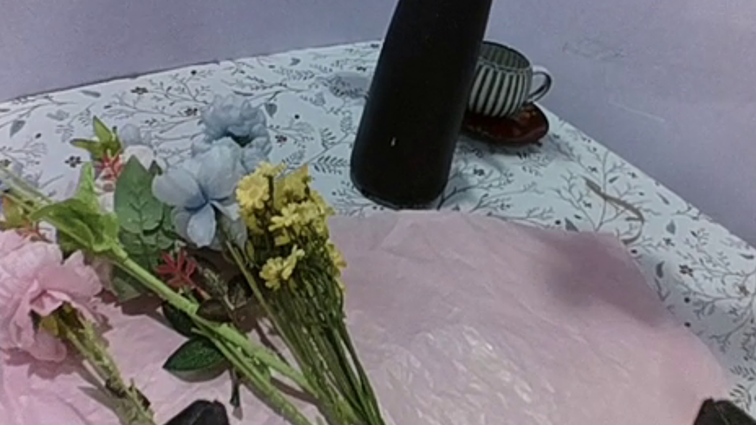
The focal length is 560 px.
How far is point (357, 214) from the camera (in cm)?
48.6
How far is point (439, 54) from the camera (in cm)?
44.2
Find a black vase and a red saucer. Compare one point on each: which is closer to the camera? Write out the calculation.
Black vase: at (408, 131), depth ~ 47.1 cm
Red saucer: at (527, 127), depth ~ 68.6 cm
Depths: 47.1 < 68.6
Answer: black vase
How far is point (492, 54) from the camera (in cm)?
69.6
